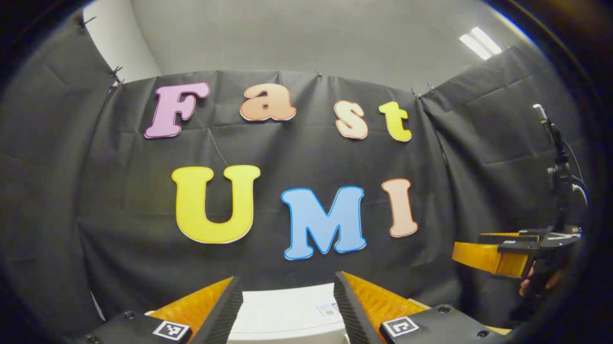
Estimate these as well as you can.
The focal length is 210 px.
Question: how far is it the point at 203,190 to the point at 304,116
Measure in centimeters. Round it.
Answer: 57 centimeters

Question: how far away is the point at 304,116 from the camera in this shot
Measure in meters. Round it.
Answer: 0.90 meters

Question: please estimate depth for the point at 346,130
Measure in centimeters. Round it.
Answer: 91 centimeters

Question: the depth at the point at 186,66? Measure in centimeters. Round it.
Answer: 172 centimeters

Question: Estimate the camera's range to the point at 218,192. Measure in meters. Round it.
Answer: 0.71 meters

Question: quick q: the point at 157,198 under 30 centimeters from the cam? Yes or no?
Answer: no

